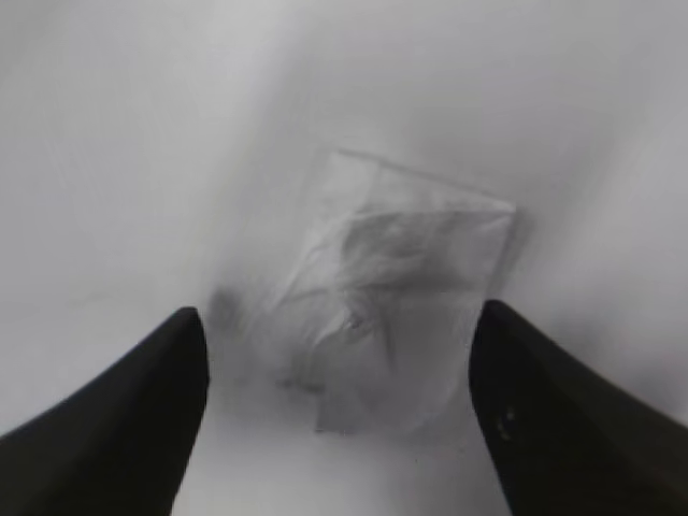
Could you estimate how far the point at (592,176) is from the camera?

~13.0cm

How far is the point at (409,188) from where the picture was taken?

~13.1cm

Looking at this photo, is the point at (320,318) or the point at (621,492) farther from where the picture was taken?

the point at (320,318)

Would you say the point at (119,338) sits under 30cm away from the camera? Answer yes or no.

yes

What distance is there between the point at (592,176) and the point at (429,334)?

~5.6cm

